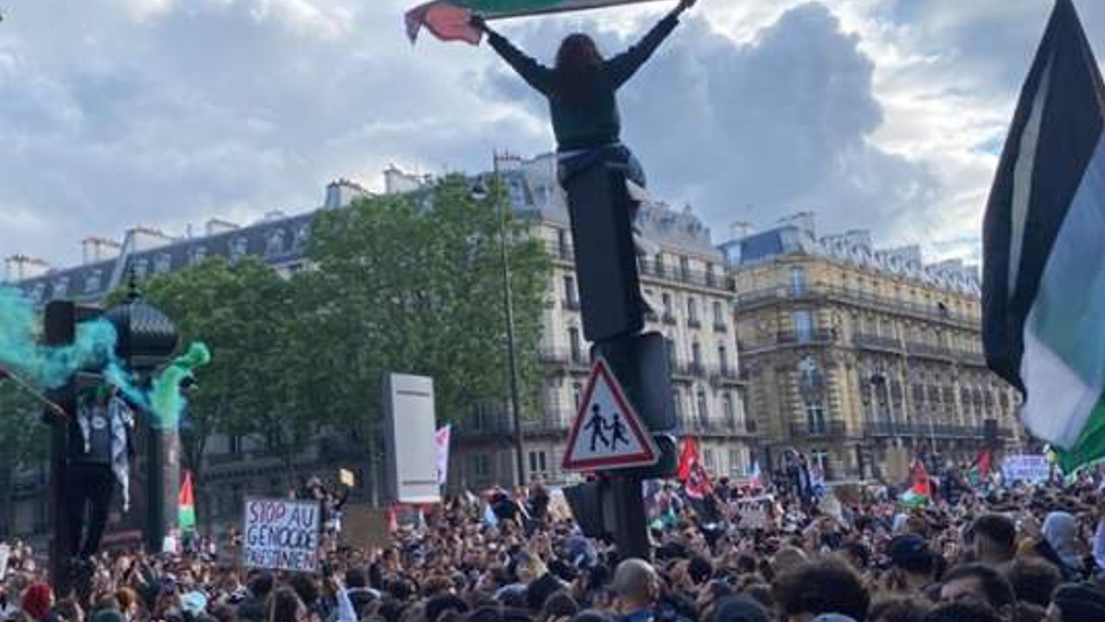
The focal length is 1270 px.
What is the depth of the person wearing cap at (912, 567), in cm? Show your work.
Opposite edges: (912, 533), (912, 593)
Real span ≈ 33.1 cm
Apparent span = 593 − 533 = 60 px
Depth = focal length × real span ÷ apparent span = 1270 × 33.1 ÷ 60 = 700.6 cm
